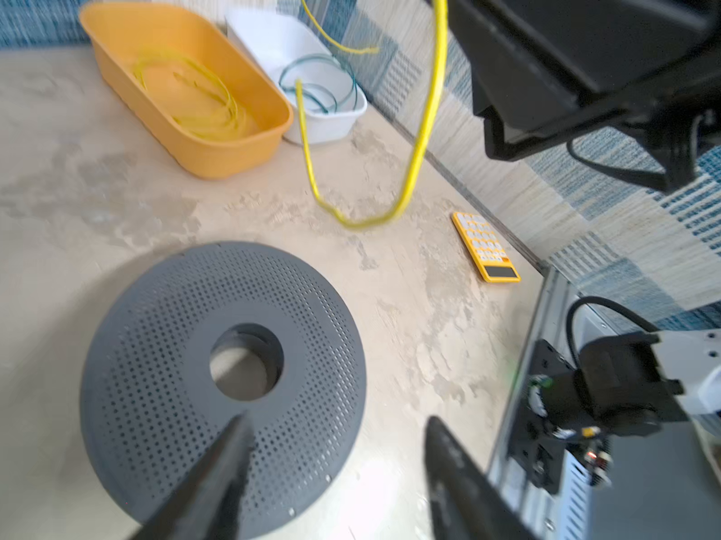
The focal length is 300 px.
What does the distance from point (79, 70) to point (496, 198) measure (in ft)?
2.35

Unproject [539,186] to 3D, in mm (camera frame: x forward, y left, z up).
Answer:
(604, -340, 151)

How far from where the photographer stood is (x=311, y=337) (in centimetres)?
25.7

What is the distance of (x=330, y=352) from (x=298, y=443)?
6.9 cm

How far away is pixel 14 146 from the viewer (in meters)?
0.27

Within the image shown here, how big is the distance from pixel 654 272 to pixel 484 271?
32.0 centimetres

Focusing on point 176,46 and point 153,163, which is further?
point 176,46

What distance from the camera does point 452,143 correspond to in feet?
2.14

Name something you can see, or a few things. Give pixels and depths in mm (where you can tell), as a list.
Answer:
- floor (364,257): 424 mm
- teal-green cable (320,87)
- yellow bin (203,159): 326 mm

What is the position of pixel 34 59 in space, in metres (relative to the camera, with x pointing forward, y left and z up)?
(0.327, 0.395, 0.239)

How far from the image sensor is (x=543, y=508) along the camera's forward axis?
0.37 metres

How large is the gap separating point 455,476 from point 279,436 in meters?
0.17

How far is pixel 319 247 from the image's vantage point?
39.5 cm

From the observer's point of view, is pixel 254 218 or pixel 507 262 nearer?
pixel 254 218

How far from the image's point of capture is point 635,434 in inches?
13.47

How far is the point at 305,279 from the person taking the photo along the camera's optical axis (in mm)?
282

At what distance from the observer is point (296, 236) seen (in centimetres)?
38.5

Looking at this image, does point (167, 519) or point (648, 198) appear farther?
point (648, 198)
